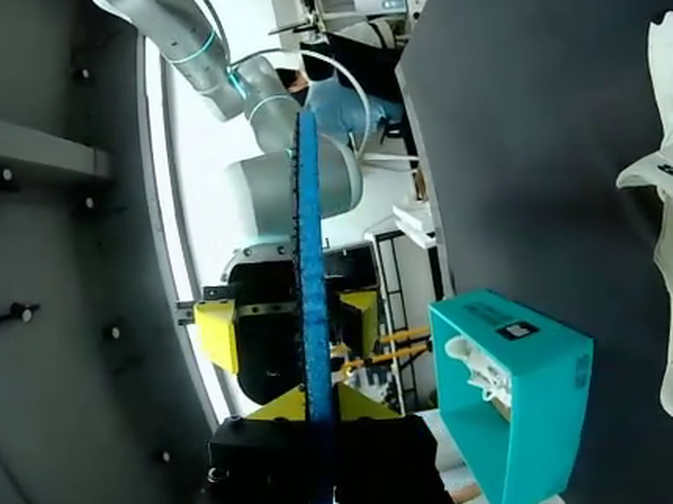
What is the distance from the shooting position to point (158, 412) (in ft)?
9.645

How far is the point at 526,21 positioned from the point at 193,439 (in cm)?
398.7

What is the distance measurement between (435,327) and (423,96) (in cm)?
57.4

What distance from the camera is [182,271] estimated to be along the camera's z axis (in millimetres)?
2868

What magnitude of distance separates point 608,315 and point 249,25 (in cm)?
390.0

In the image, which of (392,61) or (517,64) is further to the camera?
(392,61)

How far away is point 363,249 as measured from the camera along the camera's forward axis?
283.4 cm

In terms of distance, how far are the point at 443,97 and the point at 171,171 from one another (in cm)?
316.6

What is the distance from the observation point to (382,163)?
3131mm

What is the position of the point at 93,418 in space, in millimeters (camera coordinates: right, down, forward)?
(-2050, 1405, 1966)

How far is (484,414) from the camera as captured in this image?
65.6 cm

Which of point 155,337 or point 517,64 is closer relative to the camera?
point 517,64

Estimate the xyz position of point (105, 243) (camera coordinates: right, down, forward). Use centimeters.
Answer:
(-233.3, -9.9, 276.4)

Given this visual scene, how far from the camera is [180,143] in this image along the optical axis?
120.90 inches

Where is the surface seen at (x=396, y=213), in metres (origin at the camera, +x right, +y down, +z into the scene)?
(0.551, -0.351, 2.981)

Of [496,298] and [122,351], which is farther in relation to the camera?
[122,351]

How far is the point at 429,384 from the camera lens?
3280mm

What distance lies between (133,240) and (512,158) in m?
3.269

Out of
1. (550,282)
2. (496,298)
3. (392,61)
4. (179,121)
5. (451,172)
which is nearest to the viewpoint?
(550,282)

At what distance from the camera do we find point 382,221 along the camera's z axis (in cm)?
319.2

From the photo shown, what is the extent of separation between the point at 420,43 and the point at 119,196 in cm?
316.3

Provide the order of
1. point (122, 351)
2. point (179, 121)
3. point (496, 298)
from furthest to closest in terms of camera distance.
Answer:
point (179, 121) > point (122, 351) > point (496, 298)

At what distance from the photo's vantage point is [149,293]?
2857 mm
